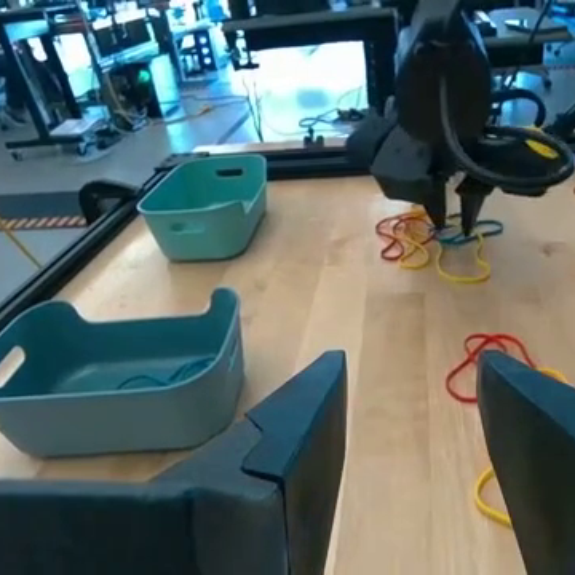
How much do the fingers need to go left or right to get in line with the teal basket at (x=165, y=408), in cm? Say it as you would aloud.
left: twelve centimetres
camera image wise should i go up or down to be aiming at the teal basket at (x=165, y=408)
down
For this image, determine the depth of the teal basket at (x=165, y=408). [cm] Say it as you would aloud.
twenty-eight centimetres
